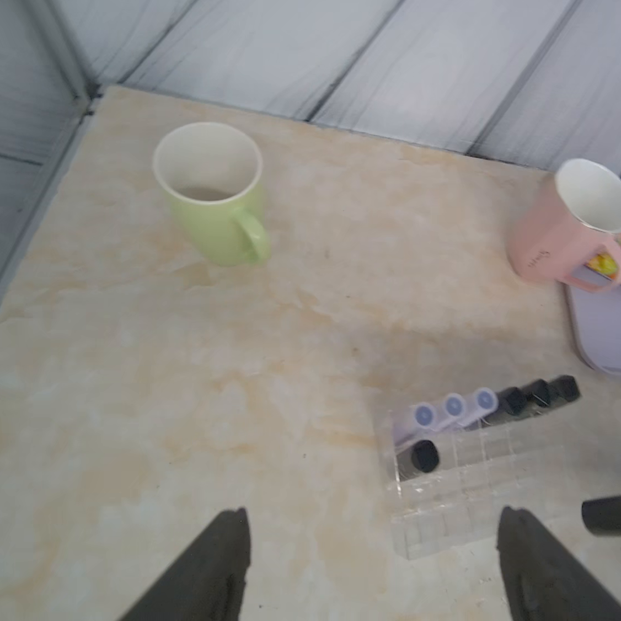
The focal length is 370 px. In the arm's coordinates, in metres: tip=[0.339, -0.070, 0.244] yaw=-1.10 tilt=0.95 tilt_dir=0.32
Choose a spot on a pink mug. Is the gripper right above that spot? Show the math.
Pink mug: at (588, 229)
Going straight down, the gripper lands at: (307, 513)
Gap right in the picture: about 0.227 m
Gap up in the picture: about 0.209 m
Picture right, in the arm's axes = (cos(yaw), sin(yaw)) = (cos(-1.10), sin(-1.10)) = (0.454, -0.891)
Picture up, in the arm's axes = (-sin(yaw), cos(yaw)) = (0.891, 0.454)
Move = gap right * picture right + gap up * picture up = 0.227 * (0.454, -0.891) + 0.209 * (0.891, 0.454) = (0.289, -0.107) m
Goal = tip + move = (0.339, -0.070) + (0.289, -0.107) = (0.628, -0.177) m
Length of the move = sqrt(0.289^2 + (-0.107)^2) = 0.308 m
Lined up (within 0.02 m)? 0.308 >= 0.02, so no
